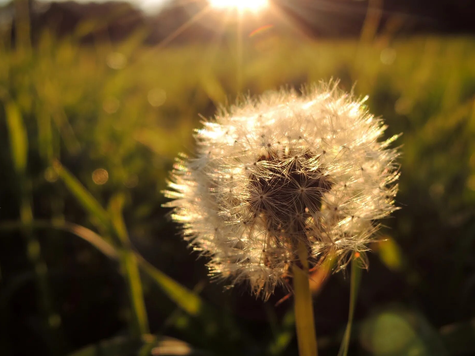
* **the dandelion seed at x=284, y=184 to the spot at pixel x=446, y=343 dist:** 55 mm
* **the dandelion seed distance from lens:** 126 mm
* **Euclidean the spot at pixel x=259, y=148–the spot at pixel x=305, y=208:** 16 mm
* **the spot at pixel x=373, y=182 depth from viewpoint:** 133 mm
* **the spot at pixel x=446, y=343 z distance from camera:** 144 mm
